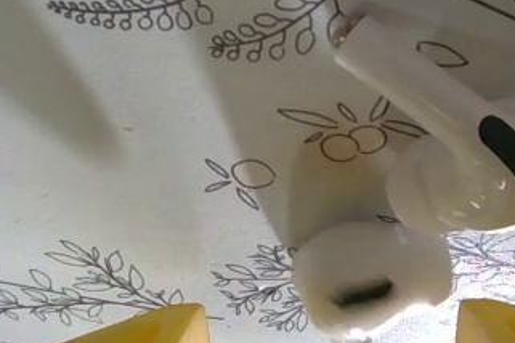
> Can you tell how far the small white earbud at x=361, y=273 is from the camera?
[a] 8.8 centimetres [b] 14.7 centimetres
[a]
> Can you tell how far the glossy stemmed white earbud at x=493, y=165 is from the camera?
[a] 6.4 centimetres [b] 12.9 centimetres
[a]
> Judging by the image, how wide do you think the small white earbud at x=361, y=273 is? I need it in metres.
0.015 metres.
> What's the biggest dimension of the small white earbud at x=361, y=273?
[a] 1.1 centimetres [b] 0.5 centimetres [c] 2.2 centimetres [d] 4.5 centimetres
[c]
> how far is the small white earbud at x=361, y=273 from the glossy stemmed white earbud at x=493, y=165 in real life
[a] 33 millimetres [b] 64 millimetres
[a]
